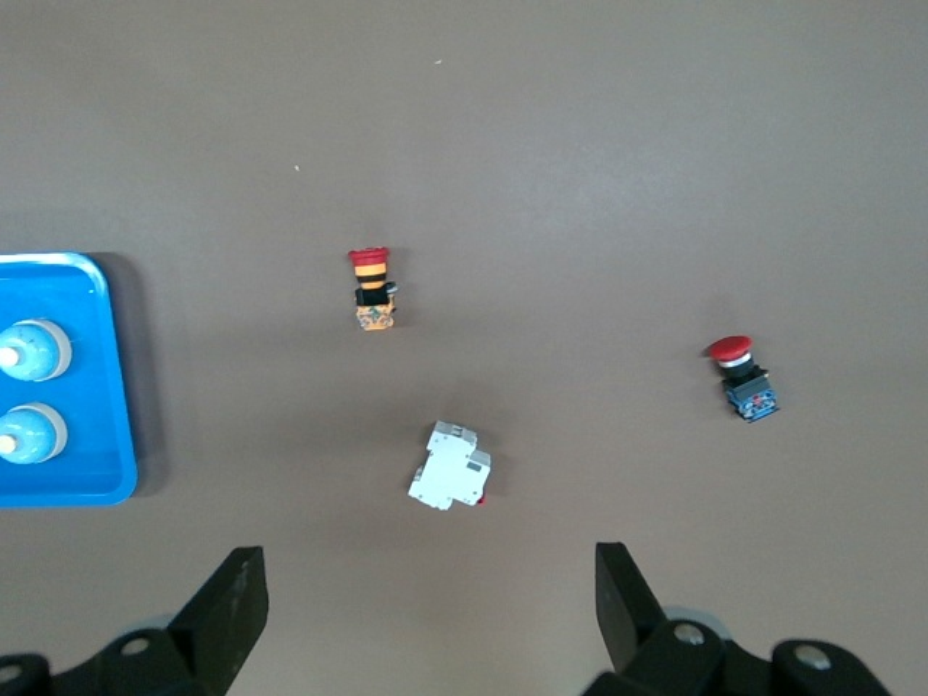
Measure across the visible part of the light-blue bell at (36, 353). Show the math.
Actual span ≈ 6.2 cm
Edges: (36, 319), (36, 380)
Span in pixels = 380 − 319 = 61 px
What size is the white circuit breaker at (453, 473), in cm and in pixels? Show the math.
Actual span ≈ 8.3 cm
Edges: (440, 508), (470, 431)
Span in pixels = √((470 − 440)² + (508 − 431)²) = 83 px
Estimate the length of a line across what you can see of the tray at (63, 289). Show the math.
Actual span ≈ 26.5 cm
Edges: (68, 253), (68, 505)
Span in pixels = 505 − 253 = 252 px
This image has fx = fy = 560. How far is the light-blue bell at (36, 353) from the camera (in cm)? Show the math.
Depth = focal length × actual span ÷ span in pixels = 560 × 6.2 ÷ 61 = 56.9 cm
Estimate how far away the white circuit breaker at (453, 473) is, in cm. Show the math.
Depth = focal length × actual span ÷ span in pixels = 560 × 8.3 ÷ 83 = 56.0 cm
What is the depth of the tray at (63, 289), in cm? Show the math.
Depth = focal length × actual span ÷ span in pixels = 560 × 26.5 ÷ 252 = 58.9 cm
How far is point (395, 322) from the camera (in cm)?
56.4
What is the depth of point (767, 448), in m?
0.566
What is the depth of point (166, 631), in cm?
10.9
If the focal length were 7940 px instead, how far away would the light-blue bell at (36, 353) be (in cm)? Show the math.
Depth = focal length × actual span ÷ span in pixels = 7940 × 6.2 ÷ 61 = 807.0 cm
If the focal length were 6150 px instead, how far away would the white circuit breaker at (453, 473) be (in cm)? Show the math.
Depth = focal length × actual span ÷ span in pixels = 6150 × 8.3 ÷ 83 = 615.0 cm
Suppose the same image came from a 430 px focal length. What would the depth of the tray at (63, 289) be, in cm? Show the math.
Depth = focal length × actual span ÷ span in pixels = 430 × 26.5 ÷ 252 = 45.2 cm
